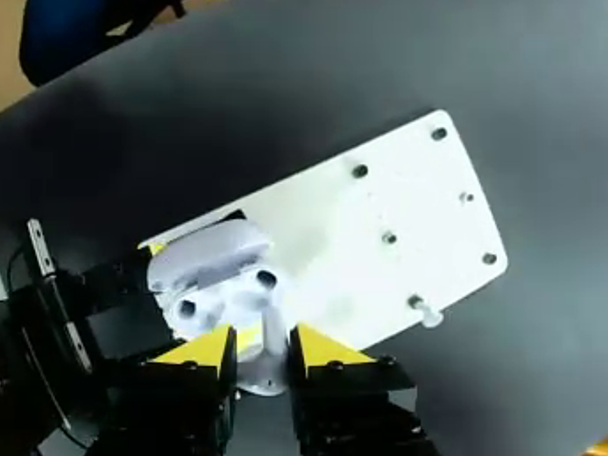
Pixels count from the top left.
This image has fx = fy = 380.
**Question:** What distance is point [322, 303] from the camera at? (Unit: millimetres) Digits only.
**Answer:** 307

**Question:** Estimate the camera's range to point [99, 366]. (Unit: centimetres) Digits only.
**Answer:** 15.9

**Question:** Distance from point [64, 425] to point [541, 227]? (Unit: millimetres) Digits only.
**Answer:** 411

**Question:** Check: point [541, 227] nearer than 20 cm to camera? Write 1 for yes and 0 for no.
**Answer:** 0

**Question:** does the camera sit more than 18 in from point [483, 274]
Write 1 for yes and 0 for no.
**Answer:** 0

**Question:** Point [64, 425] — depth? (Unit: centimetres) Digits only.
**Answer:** 13.8

